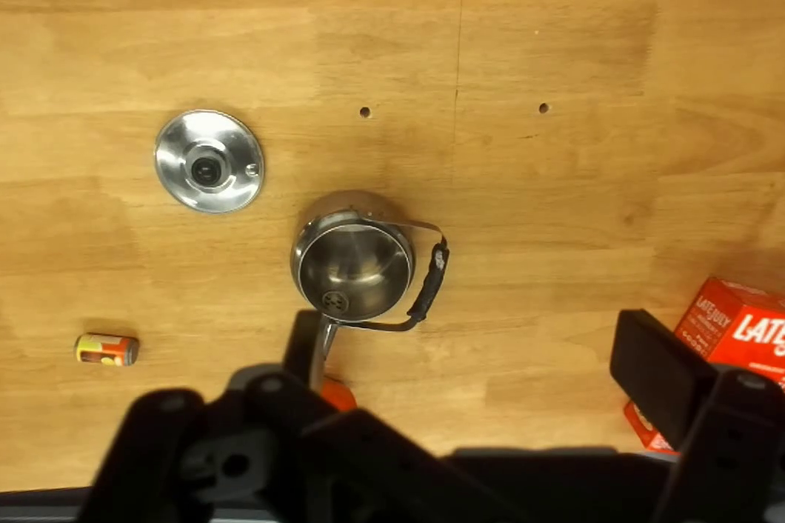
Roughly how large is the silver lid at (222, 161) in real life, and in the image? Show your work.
Physical span ≈ 9.3 cm
Endpoints: (155, 161), (263, 161)
Span in the image = 263 - 155 = 108 px
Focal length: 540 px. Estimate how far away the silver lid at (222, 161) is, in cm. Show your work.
Depth = focal length · physical span / span in the image = 540 · 9.3 / 108 = 46.5 cm
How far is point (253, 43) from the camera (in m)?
0.445
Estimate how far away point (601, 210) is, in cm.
53.6
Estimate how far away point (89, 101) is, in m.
0.461
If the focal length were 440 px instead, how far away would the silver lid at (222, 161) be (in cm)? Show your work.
Depth = focal length · physical span / span in the image = 440 · 9.3 / 108 = 37.9 cm
